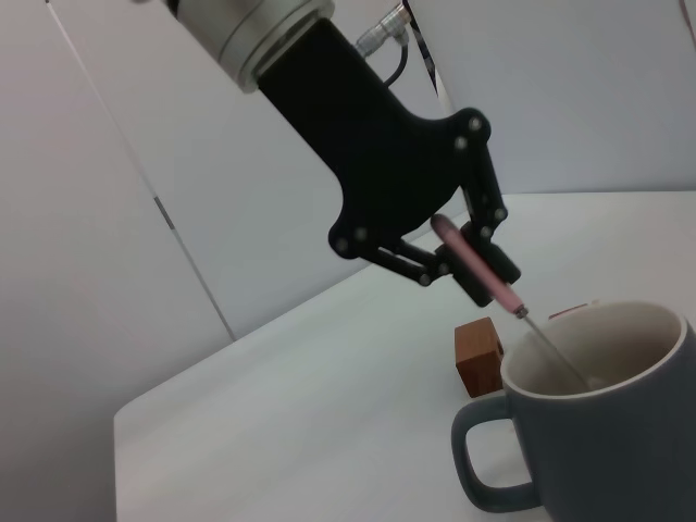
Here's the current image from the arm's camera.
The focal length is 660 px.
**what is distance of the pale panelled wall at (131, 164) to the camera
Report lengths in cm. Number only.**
81.4

